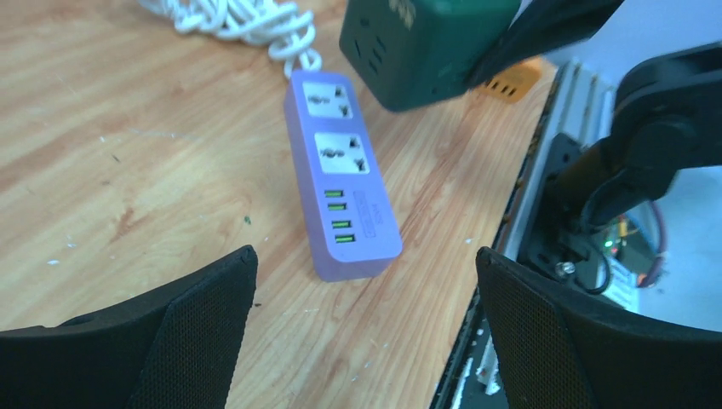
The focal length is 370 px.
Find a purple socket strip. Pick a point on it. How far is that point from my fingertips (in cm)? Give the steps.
Where the fingertips would meet: at (365, 254), depth ≈ 14.9 cm
Purple socket strip: at (340, 179), depth ≈ 23.7 cm
Forward = object depth - fingertip depth = 23.7 - 14.9 = 8.8 cm
Right of the fingertips ≈ -1.6 cm
Down from the fingertips ≈ -3.7 cm
Straight-line distance = √(forward² + right² + down²) = √(8.8² + (-1.6)² + (-3.7)²) = 9.7 cm
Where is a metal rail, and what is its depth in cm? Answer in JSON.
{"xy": [533, 177], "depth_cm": 35.6}
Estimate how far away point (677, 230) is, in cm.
39.9
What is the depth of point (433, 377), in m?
0.223
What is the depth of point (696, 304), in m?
0.342
